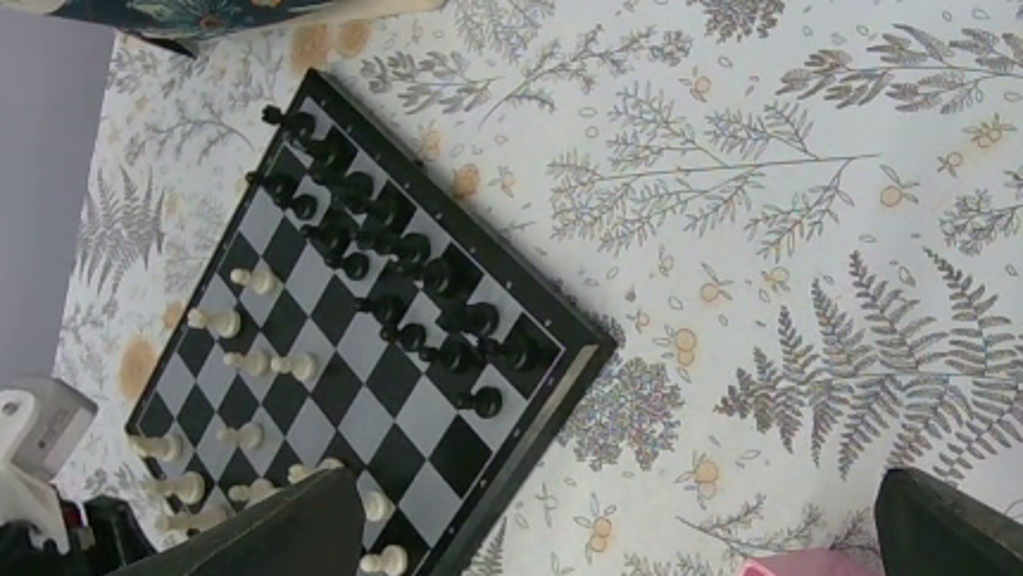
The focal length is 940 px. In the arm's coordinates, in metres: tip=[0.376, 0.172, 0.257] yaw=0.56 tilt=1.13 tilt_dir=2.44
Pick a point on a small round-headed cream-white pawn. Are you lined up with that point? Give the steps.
Small round-headed cream-white pawn: pixel (388, 562)
Spot straight below the gripper: (972, 516)
Gap right in the picture: about -0.287 m
Gap up in the picture: about -0.019 m
Picture right, in the arm's axes = (cos(yaw), sin(yaw)) = (cos(0.56), sin(0.56)) = (0.847, 0.531)
Picture up, in the arm's axes = (-sin(yaw), cos(yaw)) = (-0.531, 0.847)
Move = gap right * picture right + gap up * picture up = -0.287 * (0.847, 0.531) + (-0.019) * (-0.531, 0.847) = (-0.233, -0.168) m
Target = tip + move = (0.376, 0.172) + (-0.233, -0.168) = (0.143, 0.004) m
Length of the move = sqrt((-0.233)^2 + (-0.168)^2) = 0.287 m
Lined up (within 0.02 m)? 0.287 >= 0.02, so no
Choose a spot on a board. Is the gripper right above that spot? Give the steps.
Board: pixel (379, 412)
Spot straight below the gripper: (972, 516)
Gap right in the picture: about -0.297 m
Gap up in the picture: about 0.059 m
Picture right, in the arm's axes = (cos(yaw), sin(yaw)) = (cos(0.56), sin(0.56)) = (0.847, 0.531)
Picture up, in the arm's axes = (-sin(yaw), cos(yaw)) = (-0.531, 0.847)
Move = gap right * picture right + gap up * picture up = -0.297 * (0.847, 0.531) + 0.059 * (-0.531, 0.847) = (-0.283, -0.108) m
Target = tip + move = (0.376, 0.172) + (-0.283, -0.108) = (0.093, 0.064) m
Length of the move = sqrt((-0.283)^2 + (-0.108)^2) = 0.303 m
Lined up (within 0.02 m)? 0.303 >= 0.02, so no
